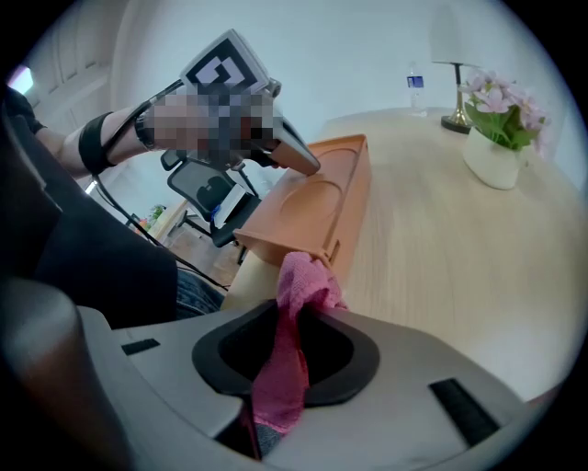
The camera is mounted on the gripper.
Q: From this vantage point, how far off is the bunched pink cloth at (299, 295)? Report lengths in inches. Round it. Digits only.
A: 3
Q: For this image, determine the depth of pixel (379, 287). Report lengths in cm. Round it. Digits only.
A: 13
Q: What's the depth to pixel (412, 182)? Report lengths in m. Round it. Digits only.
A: 0.19
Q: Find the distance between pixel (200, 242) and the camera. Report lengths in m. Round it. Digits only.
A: 2.02
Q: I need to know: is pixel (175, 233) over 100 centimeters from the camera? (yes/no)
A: Yes.
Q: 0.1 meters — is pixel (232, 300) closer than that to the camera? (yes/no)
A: No.
